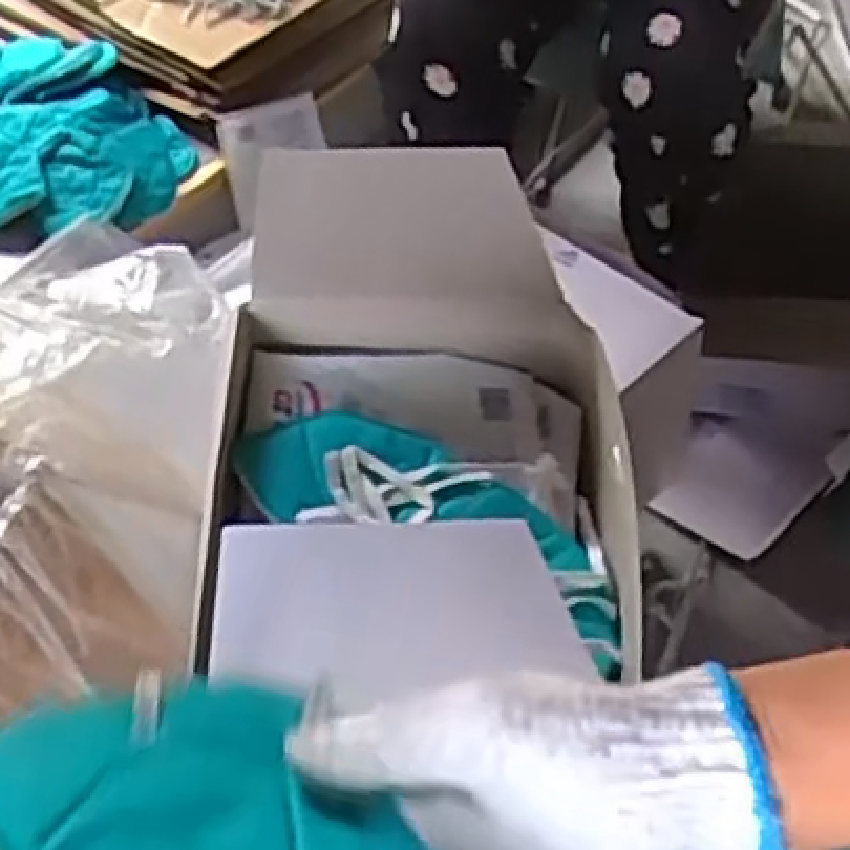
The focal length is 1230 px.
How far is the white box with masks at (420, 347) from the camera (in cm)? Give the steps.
Endpoints: (417, 147), (417, 688)
Real size ≈ 30.9 cm
Apparent size = 688 - 147 = 541 px
Depth = focal length · real size / apparent size = 1230 · 30.9 / 541 = 70.3 cm
